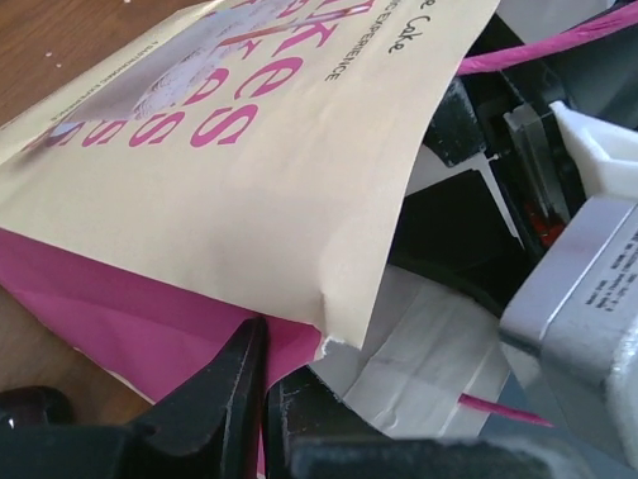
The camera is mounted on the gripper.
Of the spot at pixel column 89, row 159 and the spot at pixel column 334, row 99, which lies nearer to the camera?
Pretty sure it's the spot at pixel column 334, row 99.
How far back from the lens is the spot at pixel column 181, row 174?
Somewhere near 144 mm.
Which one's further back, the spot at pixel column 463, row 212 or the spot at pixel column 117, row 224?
The spot at pixel column 463, row 212 is the farther one.
